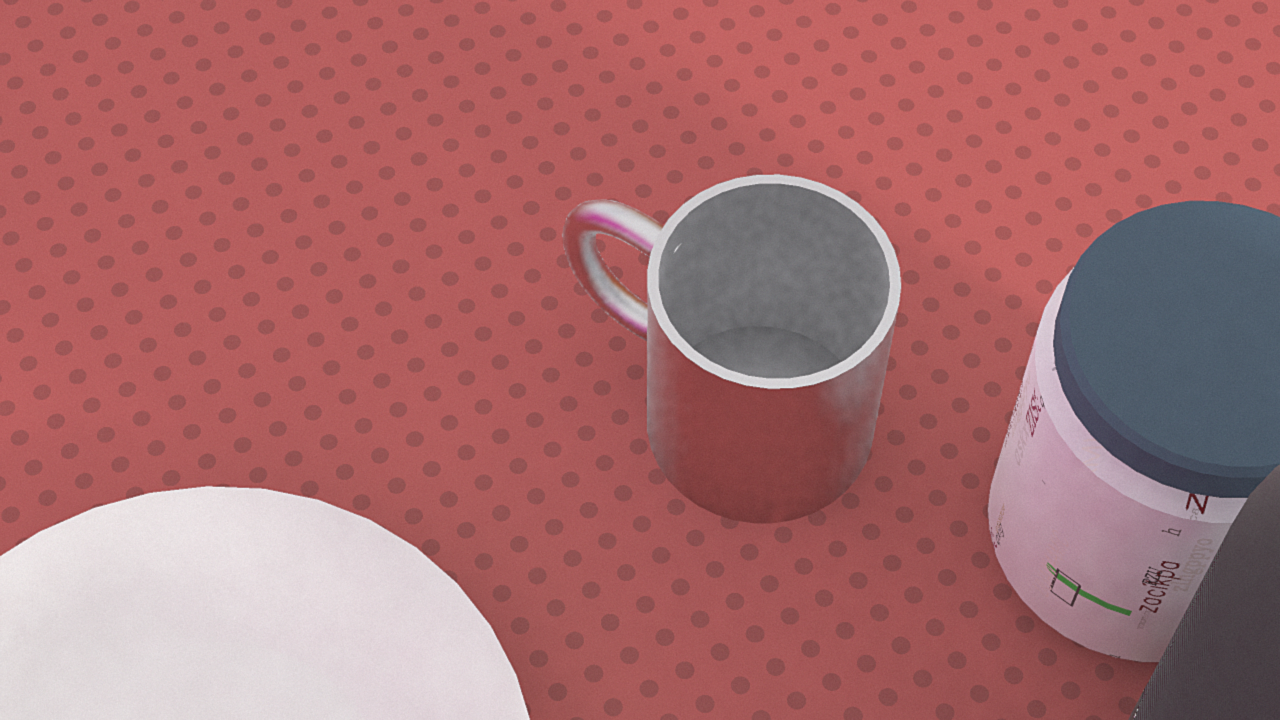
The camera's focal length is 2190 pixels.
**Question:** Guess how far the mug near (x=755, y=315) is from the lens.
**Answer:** approximately 67.9 cm

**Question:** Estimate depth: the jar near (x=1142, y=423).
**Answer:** approximately 53.9 cm

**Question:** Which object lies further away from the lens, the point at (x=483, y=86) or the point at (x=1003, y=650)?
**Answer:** the point at (x=483, y=86)

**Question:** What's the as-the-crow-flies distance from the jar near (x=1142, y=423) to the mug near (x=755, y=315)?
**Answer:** approximately 16.8 cm

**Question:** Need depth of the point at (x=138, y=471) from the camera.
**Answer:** approximately 66.3 cm

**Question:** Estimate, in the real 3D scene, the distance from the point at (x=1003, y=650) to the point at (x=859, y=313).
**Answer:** approximately 10.7 cm

